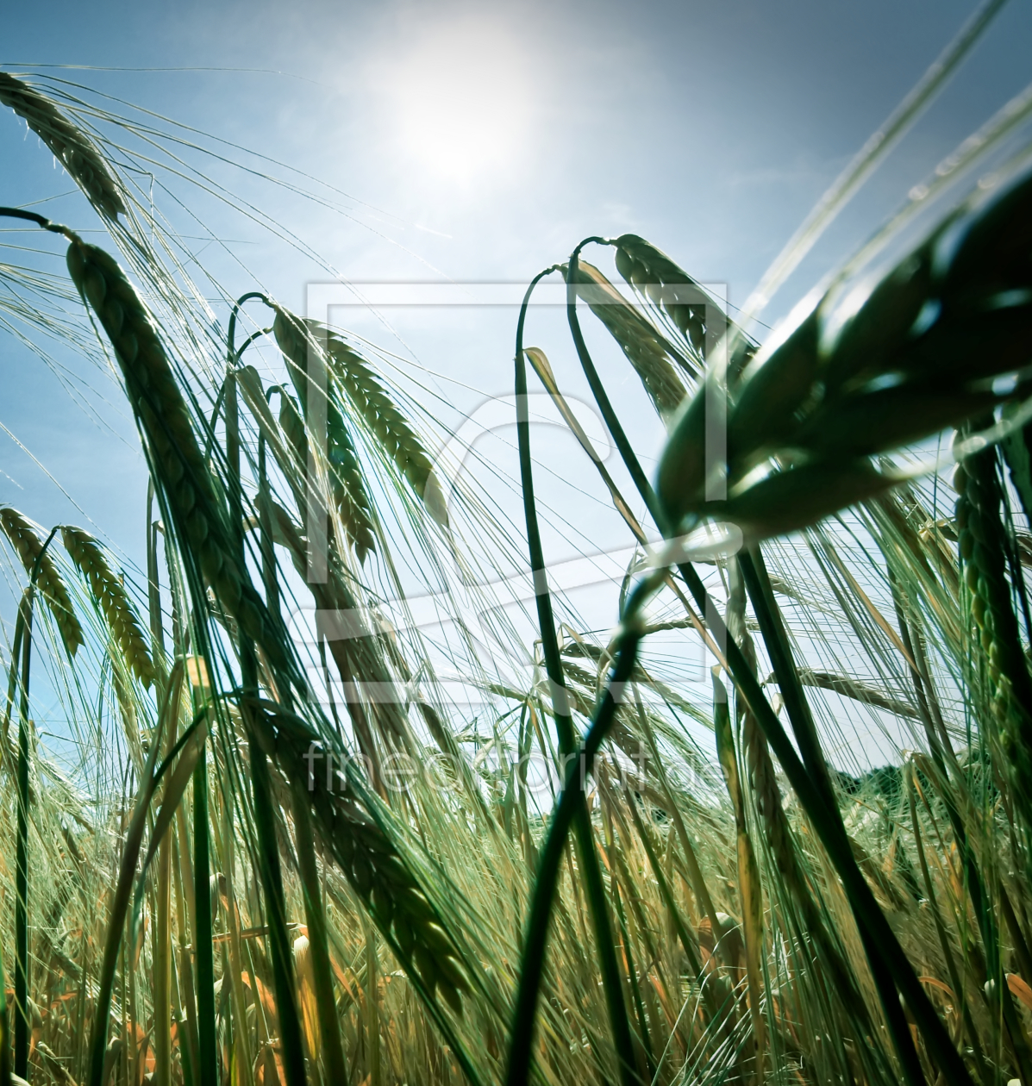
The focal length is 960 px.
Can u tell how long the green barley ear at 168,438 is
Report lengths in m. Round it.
Roughly 0.09m
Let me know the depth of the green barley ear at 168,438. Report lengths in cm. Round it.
Roughly 19cm
